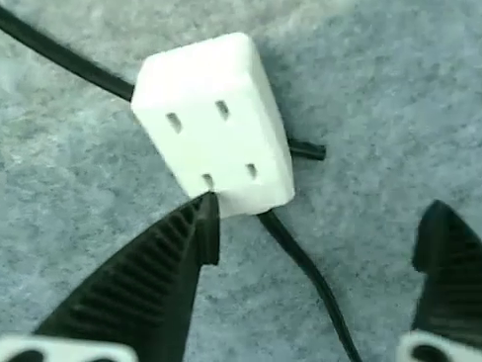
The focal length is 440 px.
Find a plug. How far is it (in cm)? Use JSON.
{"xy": [202, 99], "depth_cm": 10.8}
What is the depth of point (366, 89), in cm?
13.3
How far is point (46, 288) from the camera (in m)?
0.158
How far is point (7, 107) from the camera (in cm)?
12.7
